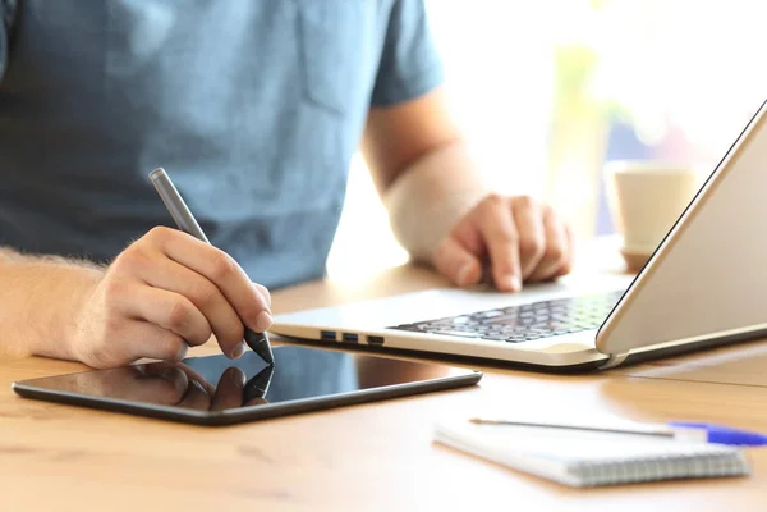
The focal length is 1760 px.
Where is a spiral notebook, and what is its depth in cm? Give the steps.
Pixel: (591, 453)
Edge pixels: (435, 438), (749, 469)
Span in pixels = sqrt((749 - 435)^2 + (469 - 438)^2) = 316 px
Physical span ≈ 14.7 cm
Distance from the camera = focal length * physical span / span in pixels = 1760 * 14.7 / 316 = 81.9 cm
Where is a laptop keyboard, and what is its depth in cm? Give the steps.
Pixel: (524, 320)
Edge pixels: (389, 328), (614, 305)
Span in pixels = sqrt((614 - 389)^2 + (328 - 305)^2) = 226 px
Physical span ≈ 15.1 cm
Distance from the camera = focal length * physical span / span in pixels = 1760 * 15.1 / 226 = 117.6 cm
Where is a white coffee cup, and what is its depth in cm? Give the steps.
Pixel: (647, 201)
Edge pixels: (624, 256), (665, 163)
Span in pixels = sqrt((665 - 624)^2 + (256 - 163)^2) = 102 px
Physical span ≈ 9.2 cm
Distance from the camera = focal length * physical span / span in pixels = 1760 * 9.2 / 102 = 158.7 cm
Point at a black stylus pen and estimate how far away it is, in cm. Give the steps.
Pixel: (196, 232)
Edge pixels: (155, 170), (272, 362)
Span in pixels = sqrt((272 - 155)^2 + (362 - 170)^2) = 225 px
Physical span ≈ 13.8 cm
Distance from the camera = focal length * physical span / span in pixels = 1760 * 13.8 / 225 = 107.9 cm
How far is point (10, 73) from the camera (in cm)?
142.4
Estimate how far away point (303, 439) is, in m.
0.89
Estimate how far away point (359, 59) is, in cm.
170.9
